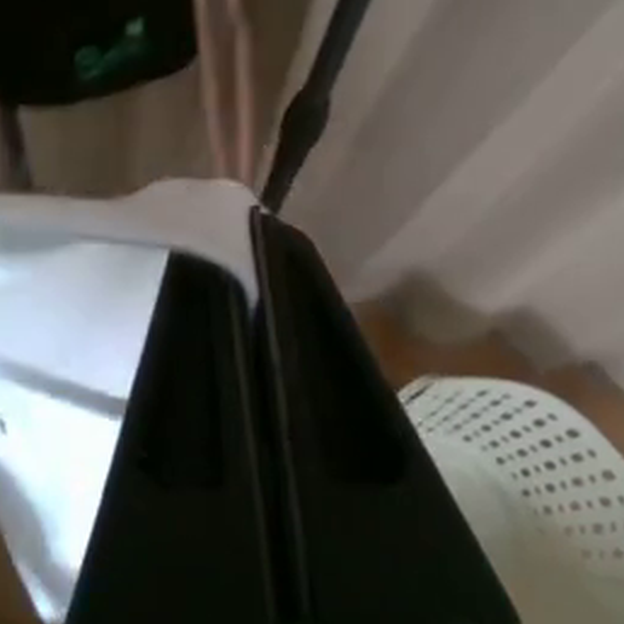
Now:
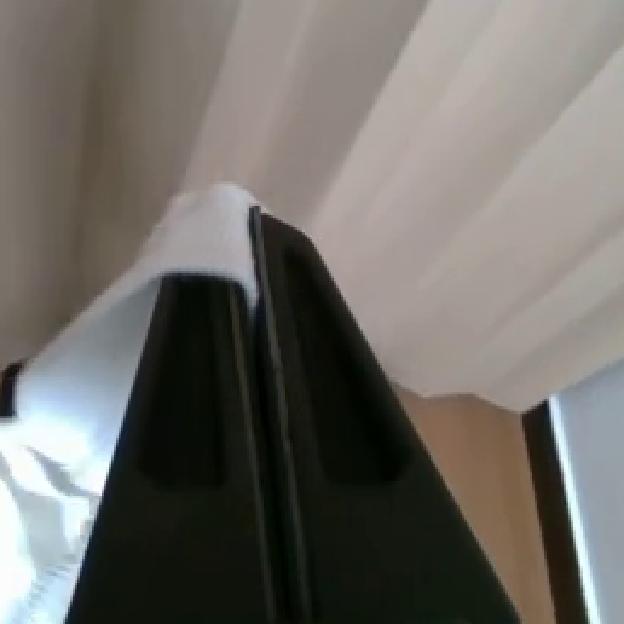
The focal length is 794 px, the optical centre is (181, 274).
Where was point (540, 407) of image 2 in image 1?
out of view
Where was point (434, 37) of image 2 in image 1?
out of view
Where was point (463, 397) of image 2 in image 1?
out of view
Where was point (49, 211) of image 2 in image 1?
[340, 122]
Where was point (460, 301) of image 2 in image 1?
out of view
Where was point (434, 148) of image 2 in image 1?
out of view
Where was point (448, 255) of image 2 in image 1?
out of view
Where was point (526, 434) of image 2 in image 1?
out of view
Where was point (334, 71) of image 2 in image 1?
out of view
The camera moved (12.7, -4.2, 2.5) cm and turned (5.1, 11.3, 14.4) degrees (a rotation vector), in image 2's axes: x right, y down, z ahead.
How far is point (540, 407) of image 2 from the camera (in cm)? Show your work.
Same point in image 1: out of view, so can't triangulate
Depth ≈ 148.0 cm
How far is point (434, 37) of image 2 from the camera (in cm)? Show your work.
Same point in image 1: out of view, so can't triangulate
Depth ≈ 65.5 cm
